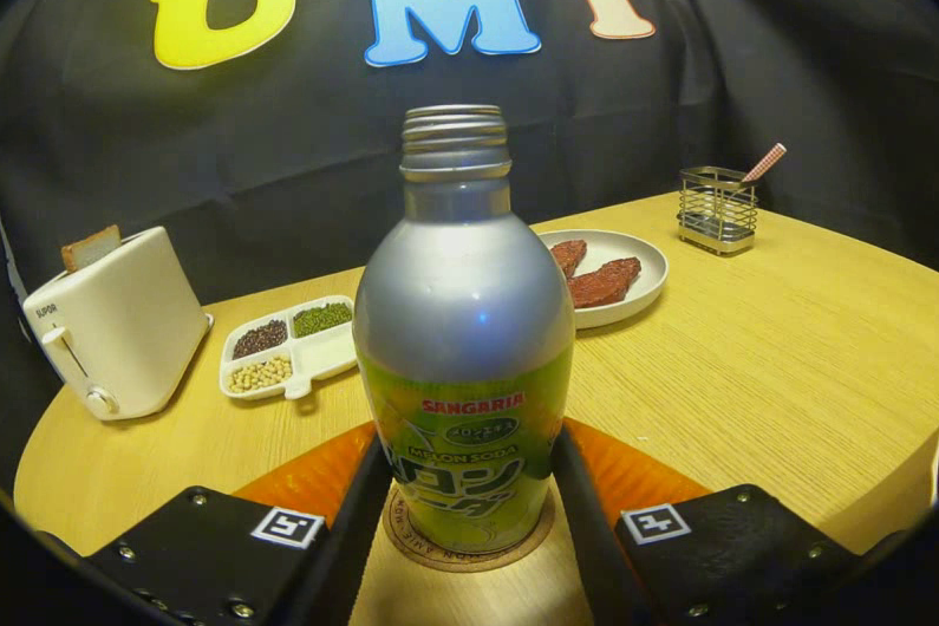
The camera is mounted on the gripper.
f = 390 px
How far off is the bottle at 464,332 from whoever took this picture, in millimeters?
83 millimeters
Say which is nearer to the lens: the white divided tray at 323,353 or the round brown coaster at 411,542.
the round brown coaster
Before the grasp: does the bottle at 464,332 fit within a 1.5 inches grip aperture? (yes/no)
no
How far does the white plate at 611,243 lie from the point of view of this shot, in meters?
0.409 meters
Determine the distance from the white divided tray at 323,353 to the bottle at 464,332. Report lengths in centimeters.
25.3 centimeters
